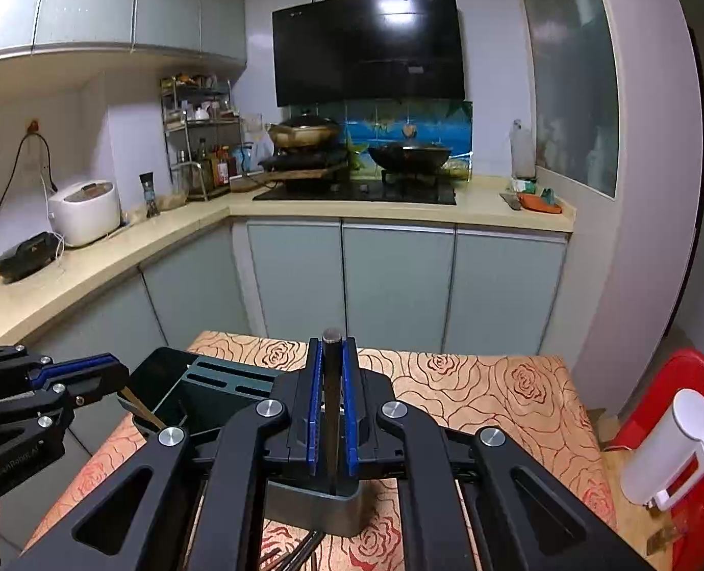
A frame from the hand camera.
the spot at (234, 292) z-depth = 120 cm.
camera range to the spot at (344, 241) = 102 cm.
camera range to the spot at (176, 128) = 108 cm.
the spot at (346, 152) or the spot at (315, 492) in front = The spot at (315, 492).
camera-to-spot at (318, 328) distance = 123 cm.
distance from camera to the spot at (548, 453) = 29 cm.
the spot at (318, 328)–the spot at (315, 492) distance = 105 cm.
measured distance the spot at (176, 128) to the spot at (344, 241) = 90 cm.
